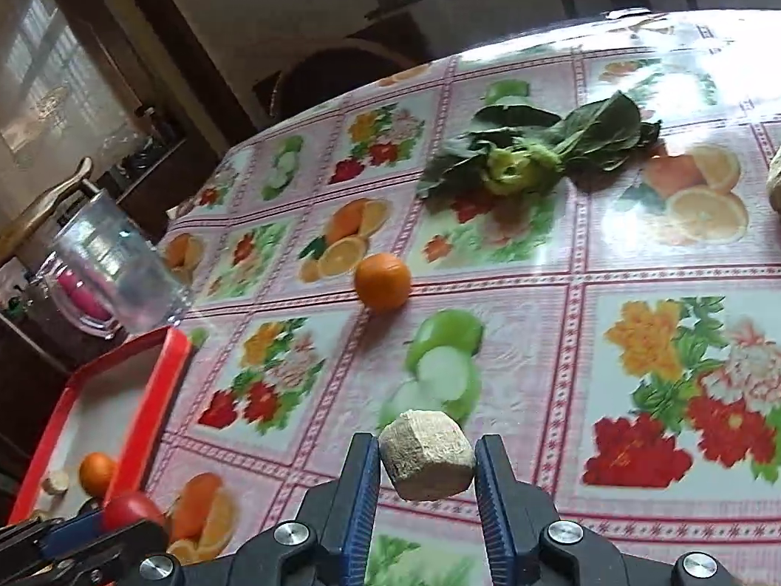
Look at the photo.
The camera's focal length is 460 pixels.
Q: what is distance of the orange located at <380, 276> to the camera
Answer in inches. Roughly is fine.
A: Approx. 10 in.
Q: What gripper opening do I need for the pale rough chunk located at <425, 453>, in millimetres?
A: Approx. 23 mm.
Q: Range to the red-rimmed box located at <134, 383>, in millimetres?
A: Approx. 358 mm.
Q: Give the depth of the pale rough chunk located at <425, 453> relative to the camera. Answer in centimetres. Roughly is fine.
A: Approx. 11 cm.
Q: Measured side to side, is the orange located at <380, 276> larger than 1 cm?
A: Yes.
